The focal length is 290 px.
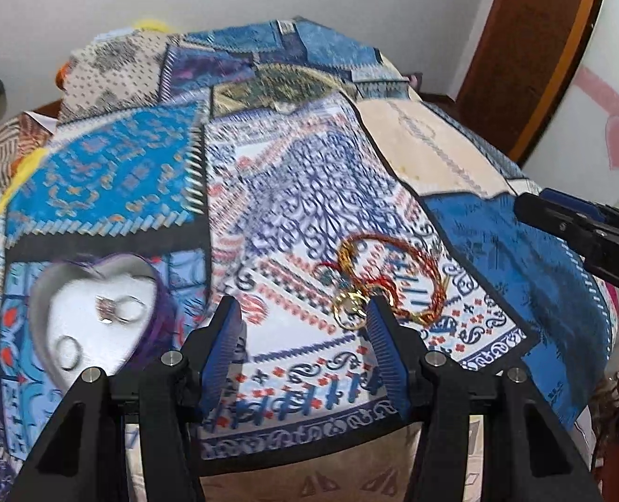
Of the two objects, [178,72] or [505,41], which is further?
[505,41]

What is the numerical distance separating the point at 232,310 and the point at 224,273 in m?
0.064

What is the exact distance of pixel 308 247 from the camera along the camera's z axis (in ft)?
0.545

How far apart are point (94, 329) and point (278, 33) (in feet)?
2.607

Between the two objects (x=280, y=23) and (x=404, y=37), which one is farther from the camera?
(x=404, y=37)

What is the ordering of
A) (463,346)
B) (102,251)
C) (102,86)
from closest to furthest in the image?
(463,346), (102,251), (102,86)

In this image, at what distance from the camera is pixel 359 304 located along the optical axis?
5.90 inches

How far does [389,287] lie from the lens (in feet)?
0.519

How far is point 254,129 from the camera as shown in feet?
0.923

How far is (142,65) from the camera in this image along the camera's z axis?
1.340 feet

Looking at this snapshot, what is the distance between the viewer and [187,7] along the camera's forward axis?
2.862ft

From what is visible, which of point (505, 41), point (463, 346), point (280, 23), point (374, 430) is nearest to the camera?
point (374, 430)

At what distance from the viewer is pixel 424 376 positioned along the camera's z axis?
7.5 centimetres

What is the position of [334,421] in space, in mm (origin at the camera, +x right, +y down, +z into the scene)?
(10, 71, 104)

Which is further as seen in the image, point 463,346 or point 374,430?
point 463,346

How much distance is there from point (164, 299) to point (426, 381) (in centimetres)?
14.1

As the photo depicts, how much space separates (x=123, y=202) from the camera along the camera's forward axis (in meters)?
0.214

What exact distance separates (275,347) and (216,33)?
2.510 feet

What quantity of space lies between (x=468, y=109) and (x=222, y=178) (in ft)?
7.146

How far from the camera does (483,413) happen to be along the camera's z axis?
6.5 cm

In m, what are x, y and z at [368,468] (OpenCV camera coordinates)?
(0.023, 0.086, 0.088)

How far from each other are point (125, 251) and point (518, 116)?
6.531ft

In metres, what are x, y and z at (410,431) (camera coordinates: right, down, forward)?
(0.041, 0.075, 0.097)
